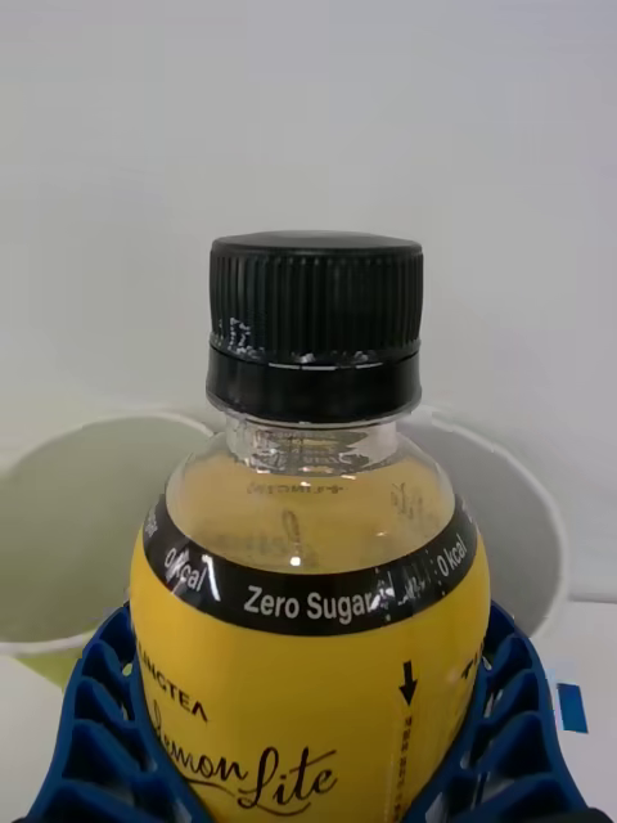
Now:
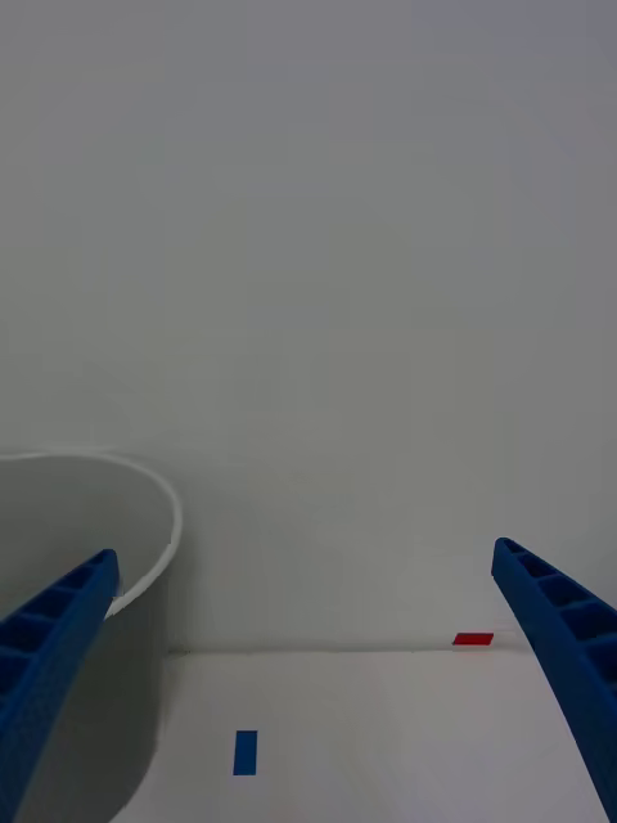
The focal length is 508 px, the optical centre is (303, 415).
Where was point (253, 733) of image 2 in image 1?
[576, 688]
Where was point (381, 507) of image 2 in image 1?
out of view
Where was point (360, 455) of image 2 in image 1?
out of view
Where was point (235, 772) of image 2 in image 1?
[566, 727]
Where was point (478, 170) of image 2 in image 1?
out of view
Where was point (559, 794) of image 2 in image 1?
out of view
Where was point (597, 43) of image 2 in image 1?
out of view
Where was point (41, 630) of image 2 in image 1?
on the gripper
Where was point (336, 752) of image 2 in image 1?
out of view
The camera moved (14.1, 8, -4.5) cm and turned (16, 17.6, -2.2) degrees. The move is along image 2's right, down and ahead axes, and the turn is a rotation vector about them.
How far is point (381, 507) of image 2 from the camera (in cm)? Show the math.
Same point in image 1: out of view, so can't triangulate
Estimated depth ≈ 46.9 cm
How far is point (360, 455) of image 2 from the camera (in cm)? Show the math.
Same point in image 1: out of view, so can't triangulate
Estimated depth ≈ 44.2 cm
